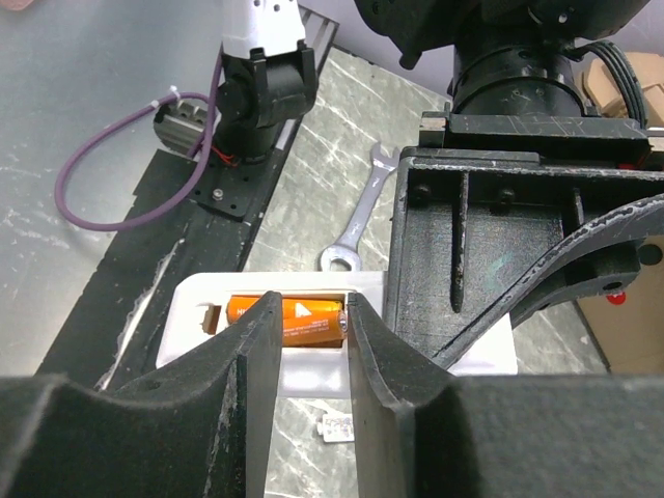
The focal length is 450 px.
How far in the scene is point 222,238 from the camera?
1.554ft

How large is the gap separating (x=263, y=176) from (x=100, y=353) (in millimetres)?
250

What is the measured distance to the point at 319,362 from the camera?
0.160 metres

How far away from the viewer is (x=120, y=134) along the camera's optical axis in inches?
19.11

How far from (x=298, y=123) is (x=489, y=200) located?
1.490 ft

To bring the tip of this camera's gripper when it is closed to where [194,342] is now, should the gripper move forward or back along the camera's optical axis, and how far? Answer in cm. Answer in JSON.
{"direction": "forward", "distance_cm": 2.1}

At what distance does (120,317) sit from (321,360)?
30.7 centimetres

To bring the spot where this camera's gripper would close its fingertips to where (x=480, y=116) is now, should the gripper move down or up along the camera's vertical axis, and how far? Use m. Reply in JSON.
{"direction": "up", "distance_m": 0.068}

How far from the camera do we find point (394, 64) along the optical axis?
28.19 inches

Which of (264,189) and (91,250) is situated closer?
(91,250)

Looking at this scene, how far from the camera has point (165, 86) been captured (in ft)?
1.750

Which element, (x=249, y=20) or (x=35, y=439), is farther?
(x=249, y=20)

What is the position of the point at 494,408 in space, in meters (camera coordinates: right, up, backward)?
(0.012, -0.011, -0.032)

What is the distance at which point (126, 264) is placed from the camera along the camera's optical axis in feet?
1.397

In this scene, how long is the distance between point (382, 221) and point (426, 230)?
15.39 inches

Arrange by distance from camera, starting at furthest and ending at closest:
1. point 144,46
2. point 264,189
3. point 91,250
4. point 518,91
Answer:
point 144,46, point 264,189, point 91,250, point 518,91

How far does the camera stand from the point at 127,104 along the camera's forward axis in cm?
50.5

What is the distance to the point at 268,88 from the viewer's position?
1.322 feet

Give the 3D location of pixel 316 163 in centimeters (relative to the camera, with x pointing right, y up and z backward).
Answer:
(-1.9, 10.7, -56.4)

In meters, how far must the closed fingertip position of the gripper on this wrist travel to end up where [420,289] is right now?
0.038

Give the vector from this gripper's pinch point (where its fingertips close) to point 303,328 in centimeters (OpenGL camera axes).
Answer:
(-0.4, -1.1, -1.3)

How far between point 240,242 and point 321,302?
0.326 metres

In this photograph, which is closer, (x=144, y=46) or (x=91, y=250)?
(x=91, y=250)

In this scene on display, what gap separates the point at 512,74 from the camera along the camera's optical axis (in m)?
0.194

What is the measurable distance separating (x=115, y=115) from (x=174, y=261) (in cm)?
18.9

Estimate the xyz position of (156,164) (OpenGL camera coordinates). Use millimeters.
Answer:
(-190, 91, -483)

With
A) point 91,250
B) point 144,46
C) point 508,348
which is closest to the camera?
point 508,348
